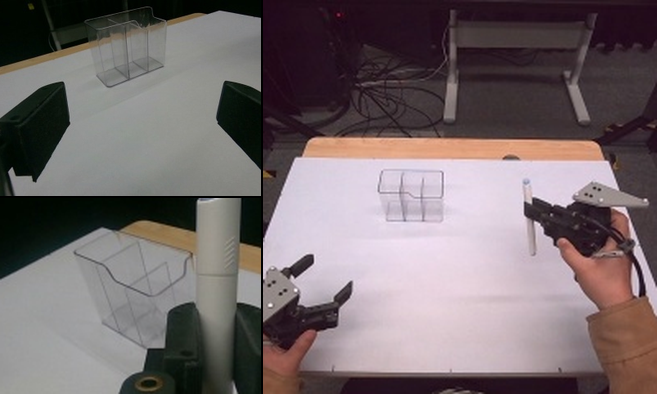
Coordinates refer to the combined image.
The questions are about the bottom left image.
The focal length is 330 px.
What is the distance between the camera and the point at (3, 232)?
Looks like 117 centimetres.
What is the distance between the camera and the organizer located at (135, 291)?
Looks like 32 centimetres.
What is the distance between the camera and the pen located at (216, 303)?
Looks like 9 centimetres.
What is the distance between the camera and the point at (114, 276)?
Looks like 37 centimetres.
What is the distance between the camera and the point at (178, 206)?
Looks like 159 centimetres.
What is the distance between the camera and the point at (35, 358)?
Looks like 40 centimetres.
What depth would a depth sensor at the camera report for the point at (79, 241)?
Maybe 68 centimetres.
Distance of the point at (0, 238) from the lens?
About 116 centimetres.
